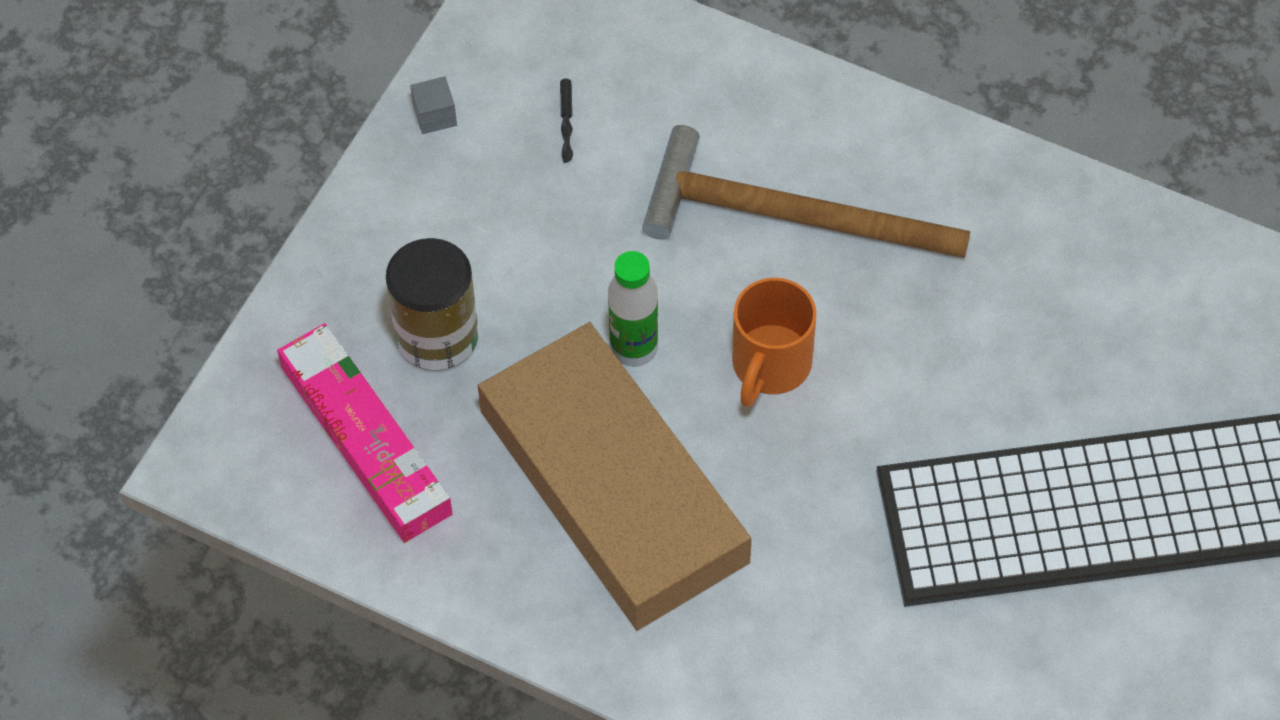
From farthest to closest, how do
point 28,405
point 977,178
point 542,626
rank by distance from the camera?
point 28,405 > point 977,178 > point 542,626

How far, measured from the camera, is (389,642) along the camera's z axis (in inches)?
122.01

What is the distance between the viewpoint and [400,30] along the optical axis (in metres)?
3.509

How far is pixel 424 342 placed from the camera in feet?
8.048

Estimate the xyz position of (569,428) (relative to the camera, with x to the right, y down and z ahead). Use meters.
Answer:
(-0.060, 0.058, 2.411)

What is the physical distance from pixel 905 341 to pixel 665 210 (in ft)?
0.810

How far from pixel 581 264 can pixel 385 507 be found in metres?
0.306

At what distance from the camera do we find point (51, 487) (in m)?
3.198

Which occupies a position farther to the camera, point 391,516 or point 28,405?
point 28,405

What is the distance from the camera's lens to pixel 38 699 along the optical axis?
3070 mm

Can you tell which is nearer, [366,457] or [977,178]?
[366,457]

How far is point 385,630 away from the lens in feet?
10.191

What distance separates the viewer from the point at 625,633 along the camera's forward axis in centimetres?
237.2

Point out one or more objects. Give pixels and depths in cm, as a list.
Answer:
- bottle [633,310]: 241.6 cm
- mug [772,337]: 250.8 cm

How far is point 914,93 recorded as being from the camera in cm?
264.2

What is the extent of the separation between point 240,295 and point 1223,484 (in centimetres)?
133.8

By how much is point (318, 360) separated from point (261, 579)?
728 millimetres

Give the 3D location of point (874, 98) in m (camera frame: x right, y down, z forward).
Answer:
(0.219, -0.244, 2.639)
